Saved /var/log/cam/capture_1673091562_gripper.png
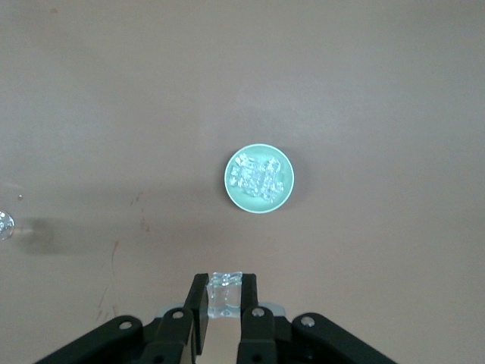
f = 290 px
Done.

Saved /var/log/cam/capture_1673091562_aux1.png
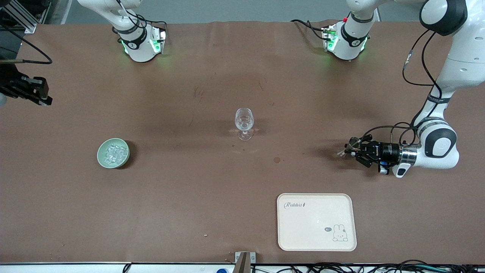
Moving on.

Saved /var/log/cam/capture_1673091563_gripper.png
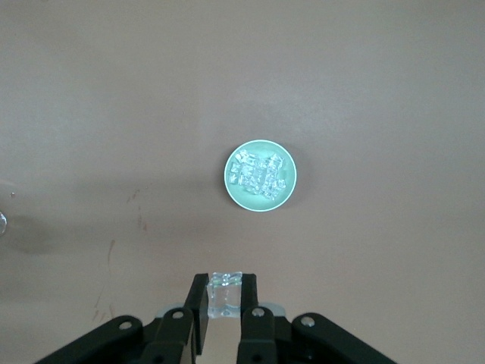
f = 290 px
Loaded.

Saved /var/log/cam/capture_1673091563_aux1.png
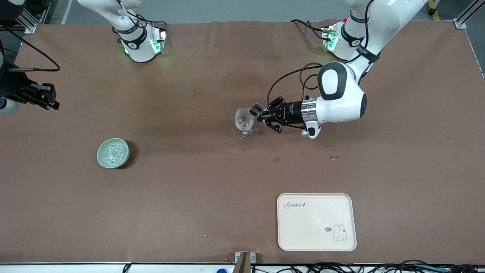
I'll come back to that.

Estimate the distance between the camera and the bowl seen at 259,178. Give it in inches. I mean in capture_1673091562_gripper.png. approximately 23.5 in
